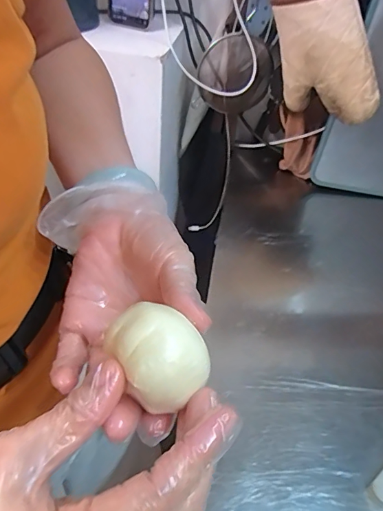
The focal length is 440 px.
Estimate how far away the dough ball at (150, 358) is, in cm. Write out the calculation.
Edge pixels: (118, 316), (195, 394)
Physical span: about 4.7 cm
Span in the image = sqrt((195 - 118)^2 + (394 - 316)^2) = 110 px
Distance from the camera = focal length * physical span / span in the image = 440 * 4.7 / 110 = 18.8 cm
